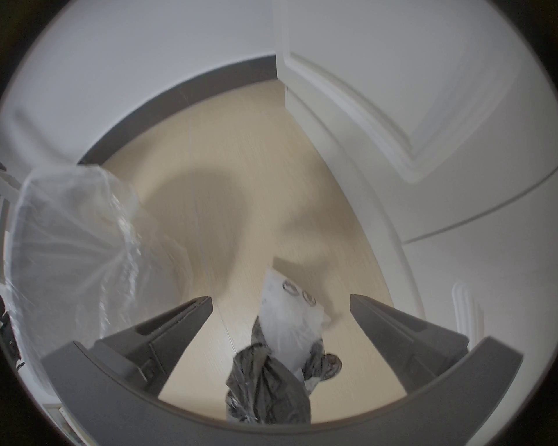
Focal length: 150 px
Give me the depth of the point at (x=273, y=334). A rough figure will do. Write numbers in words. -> thirteen centimetres
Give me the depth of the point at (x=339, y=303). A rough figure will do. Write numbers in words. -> twenty-one centimetres
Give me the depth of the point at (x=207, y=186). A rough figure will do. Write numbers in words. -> twenty-eight centimetres
